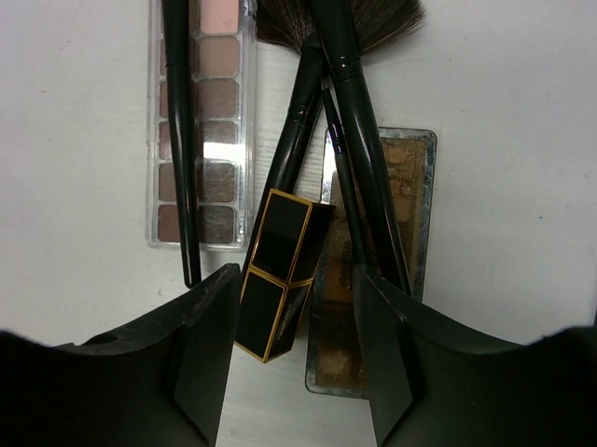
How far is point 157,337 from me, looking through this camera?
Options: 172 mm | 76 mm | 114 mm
76 mm
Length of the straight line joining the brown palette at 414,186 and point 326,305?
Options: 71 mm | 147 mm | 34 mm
71 mm
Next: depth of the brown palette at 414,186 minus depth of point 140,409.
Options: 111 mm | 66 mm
111 mm
